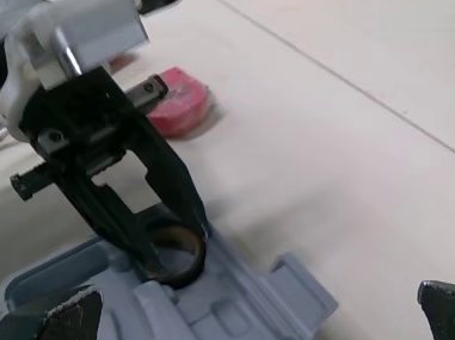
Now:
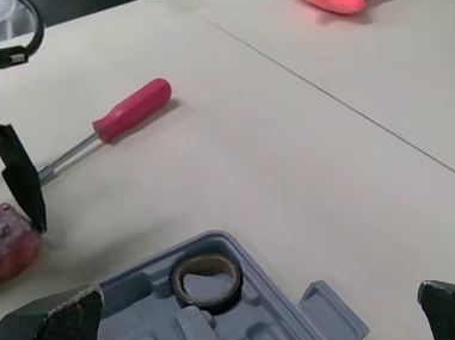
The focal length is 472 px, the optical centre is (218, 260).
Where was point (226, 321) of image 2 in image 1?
[188, 296]
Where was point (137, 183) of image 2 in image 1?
hidden
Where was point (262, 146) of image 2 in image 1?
[224, 105]
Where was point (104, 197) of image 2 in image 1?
hidden
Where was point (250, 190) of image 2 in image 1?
[212, 153]
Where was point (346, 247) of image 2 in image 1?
[314, 214]
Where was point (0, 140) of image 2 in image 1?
moved
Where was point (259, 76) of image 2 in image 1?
[221, 28]
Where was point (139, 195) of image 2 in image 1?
hidden
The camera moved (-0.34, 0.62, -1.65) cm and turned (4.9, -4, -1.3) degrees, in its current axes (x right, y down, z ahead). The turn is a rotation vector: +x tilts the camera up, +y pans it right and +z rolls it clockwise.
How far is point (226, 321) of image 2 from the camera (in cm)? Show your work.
In image 1: (188, 296)
Lens distortion: small
With the camera's turn undone = (188, 296) rotated by (-4.9, 4, 1.3) degrees = (220, 337)
Parallax in y = 337 - 321 = 16 px
Pixels from centre = 337 - 260 = 77 px
Depth = (focal length * move down - pixels from centre * move ahead) / parallax = (472 * 0.62 - 77 * (-1.65)) / 16 = (292.64 - (-127.05)) / 16 = 419.69 / 16 = 26.2 cm
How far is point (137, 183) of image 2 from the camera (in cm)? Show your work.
In image 1: hidden, so can't triangulate
Depth by eye ≈ 37.6 cm
